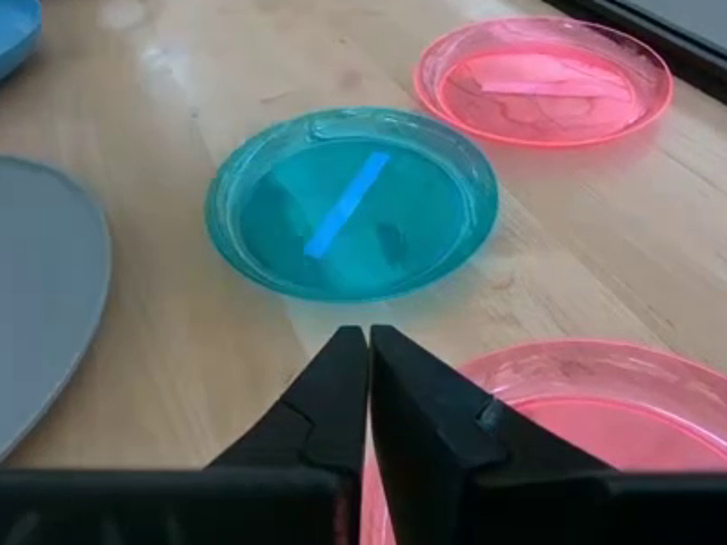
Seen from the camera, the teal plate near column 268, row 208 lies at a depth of 33.6 centimeters.
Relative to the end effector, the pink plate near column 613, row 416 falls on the right.
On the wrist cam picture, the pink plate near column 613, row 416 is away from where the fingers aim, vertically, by 8.5 centimeters down.
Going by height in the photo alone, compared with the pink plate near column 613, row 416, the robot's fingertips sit higher.
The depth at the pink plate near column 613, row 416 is 22.6 centimeters.
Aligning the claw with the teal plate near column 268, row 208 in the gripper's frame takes 3.2 centimeters to the left and 4.1 centimeters down.
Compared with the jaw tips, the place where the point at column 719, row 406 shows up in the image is lower.
